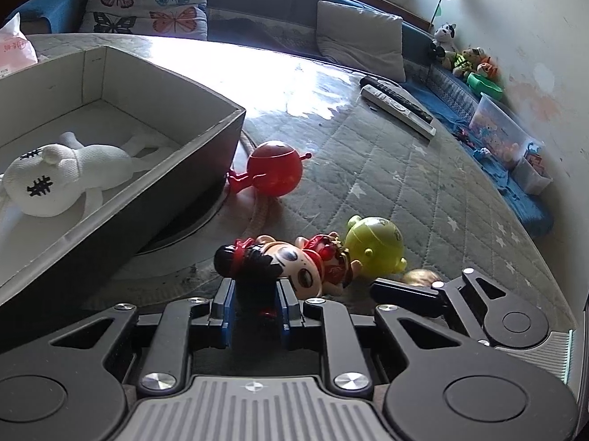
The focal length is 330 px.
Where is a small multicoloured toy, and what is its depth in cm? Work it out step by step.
Position in the image: (341, 270)
Edge pixels: (317, 235), (346, 286)
Apparent size = √((346 - 317)² + (286 - 235)²) = 59 px
Actual size ≈ 4.1 cm
Depth = focal length × actual size / apparent size = 330 × 4.1 / 59 = 22.9 cm
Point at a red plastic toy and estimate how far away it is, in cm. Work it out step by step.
Position in the image: (274, 168)
Edge pixels: (267, 195), (272, 141)
Apparent size = √((272 - 267)² + (195 - 141)²) = 54 px
Actual size ≈ 4.6 cm
Depth = focal length × actual size / apparent size = 330 × 4.6 / 54 = 28.1 cm
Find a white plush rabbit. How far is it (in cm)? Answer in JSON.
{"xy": [46, 180], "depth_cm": 18.6}
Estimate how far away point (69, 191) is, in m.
0.20
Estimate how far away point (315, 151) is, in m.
0.38
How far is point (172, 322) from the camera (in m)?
0.09
